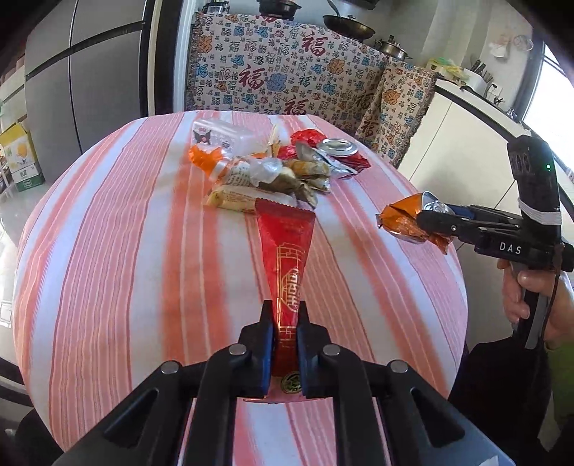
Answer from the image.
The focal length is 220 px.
Q1. please estimate depth for the spot at pixel (430, 363)
Give it in metres. Just the number.
A1. 0.163

Q2. Checking: how far is the spot at pixel (281, 155) from my camera right now in metres? Just the number.
A2. 0.296

Q3. Is the spot at pixel (147, 107) out past 0.3 meters from the camera?
A3. yes

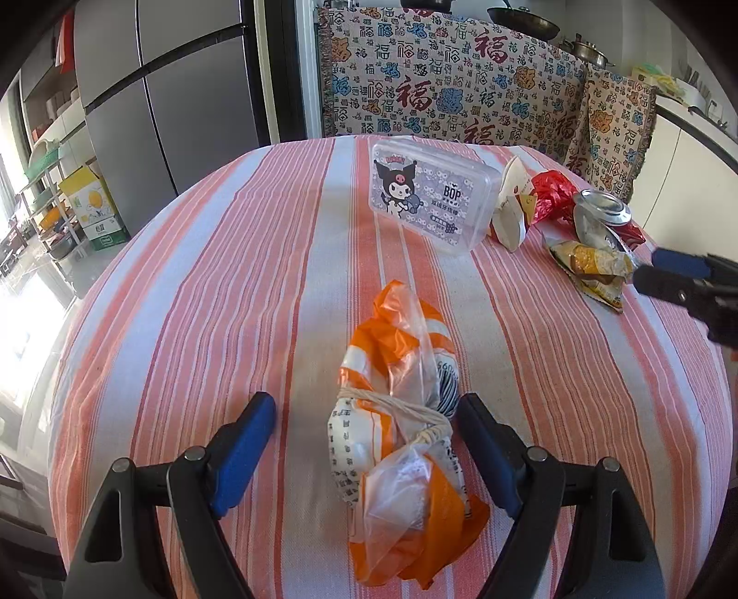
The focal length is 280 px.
Q4. please estimate depth for the spot at pixel (312, 154)
Give it in metres. Just the number.
A4. 0.293

Q5. Checking: how far is the spot at pixel (335, 173) from my camera right now in metres? Just the number.
A5. 0.254

Q6. Is the spot at pixel (211, 278) out past 0.09 meters from the camera?
A6. yes

